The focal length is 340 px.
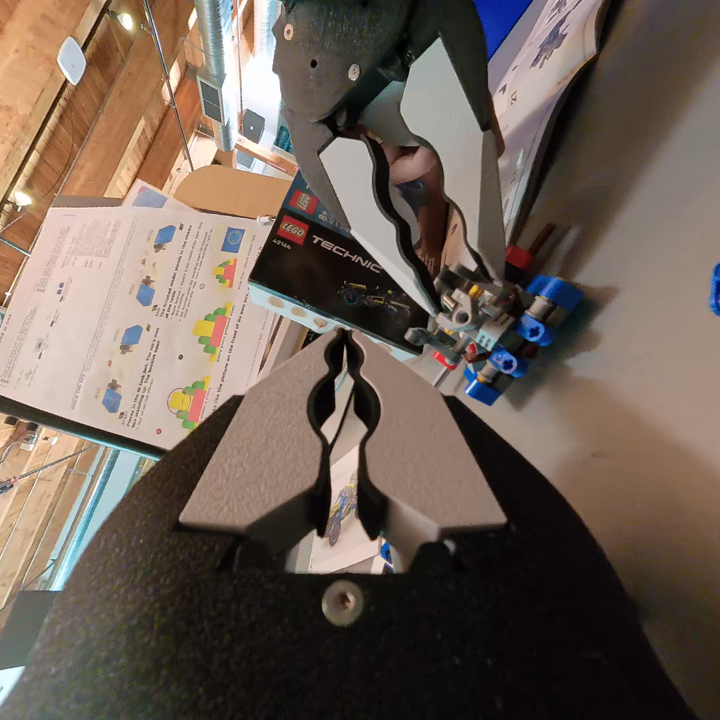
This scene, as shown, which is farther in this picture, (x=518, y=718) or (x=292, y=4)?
(x=292, y=4)

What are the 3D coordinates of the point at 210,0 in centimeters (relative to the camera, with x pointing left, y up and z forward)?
(158.2, 374.4, 362.8)

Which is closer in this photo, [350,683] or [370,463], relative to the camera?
[350,683]

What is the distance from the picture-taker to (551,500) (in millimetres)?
70

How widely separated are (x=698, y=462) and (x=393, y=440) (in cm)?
8.2

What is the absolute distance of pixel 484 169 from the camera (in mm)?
146

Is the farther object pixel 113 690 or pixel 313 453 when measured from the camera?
pixel 313 453

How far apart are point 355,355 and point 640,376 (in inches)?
3.67

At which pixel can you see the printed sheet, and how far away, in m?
(124,313), 0.410 m

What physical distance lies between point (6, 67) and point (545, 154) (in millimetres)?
4114

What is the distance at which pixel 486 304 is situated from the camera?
0.476 feet

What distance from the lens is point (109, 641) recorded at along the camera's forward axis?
0.05m

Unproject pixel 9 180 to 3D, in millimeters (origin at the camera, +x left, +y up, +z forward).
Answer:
(2708, 1375, 2560)

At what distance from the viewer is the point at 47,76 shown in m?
2.59

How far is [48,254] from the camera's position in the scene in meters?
0.48

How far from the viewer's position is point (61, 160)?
11.377ft

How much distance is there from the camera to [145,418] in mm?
377

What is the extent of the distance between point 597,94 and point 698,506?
0.21 m
